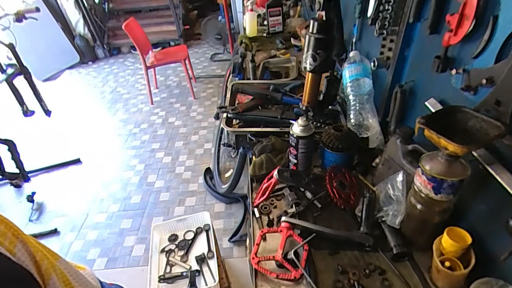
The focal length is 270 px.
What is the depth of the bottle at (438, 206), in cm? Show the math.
Edge pixels: (457, 156), (413, 248)
Actual size ≈ 20.2 cm
Apparent size = √((457 − 413)² + (248 − 156)²) = 102 px
Distance from the camera = focal length × actual size ÷ apparent size = 270 × 20.2 ÷ 102 = 53.5 cm
